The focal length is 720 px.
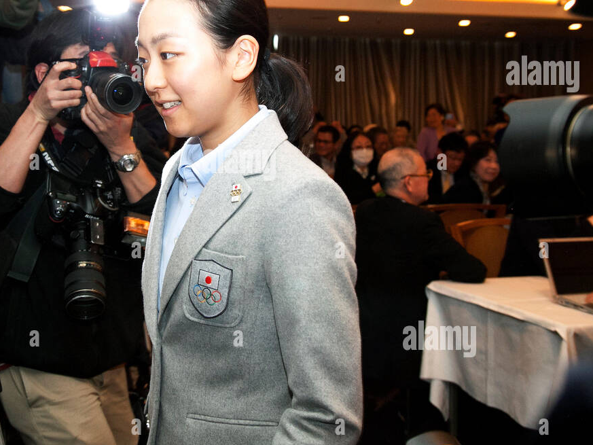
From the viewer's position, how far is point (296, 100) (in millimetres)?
1118

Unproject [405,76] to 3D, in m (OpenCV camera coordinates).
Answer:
(1.56, -2.11, 10.41)

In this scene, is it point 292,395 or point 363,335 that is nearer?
point 292,395

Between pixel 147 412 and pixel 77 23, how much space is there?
2.64 ft

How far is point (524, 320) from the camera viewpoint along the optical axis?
2.25m

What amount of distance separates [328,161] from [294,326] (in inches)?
190

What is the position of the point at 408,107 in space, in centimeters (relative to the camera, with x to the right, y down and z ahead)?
(162, -167, 1050)

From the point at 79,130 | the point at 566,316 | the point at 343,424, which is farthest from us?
the point at 566,316

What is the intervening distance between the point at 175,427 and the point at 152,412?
5cm

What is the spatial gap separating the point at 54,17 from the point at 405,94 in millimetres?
9346

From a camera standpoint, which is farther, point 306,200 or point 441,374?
point 441,374

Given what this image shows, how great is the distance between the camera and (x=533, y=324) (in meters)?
2.22

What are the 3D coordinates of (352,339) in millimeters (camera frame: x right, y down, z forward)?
(70, 146, 913)

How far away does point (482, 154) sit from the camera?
3444mm

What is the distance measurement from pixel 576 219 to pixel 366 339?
0.93 meters

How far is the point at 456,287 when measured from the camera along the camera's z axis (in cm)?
260

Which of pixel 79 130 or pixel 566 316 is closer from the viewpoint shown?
pixel 79 130

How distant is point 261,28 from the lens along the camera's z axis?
3.46ft

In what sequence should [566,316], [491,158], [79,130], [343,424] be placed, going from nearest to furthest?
[343,424], [79,130], [566,316], [491,158]

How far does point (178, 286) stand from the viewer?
968 mm

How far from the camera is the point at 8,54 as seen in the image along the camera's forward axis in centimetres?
226

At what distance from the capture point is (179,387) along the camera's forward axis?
0.99 metres

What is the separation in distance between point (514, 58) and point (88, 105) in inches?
410
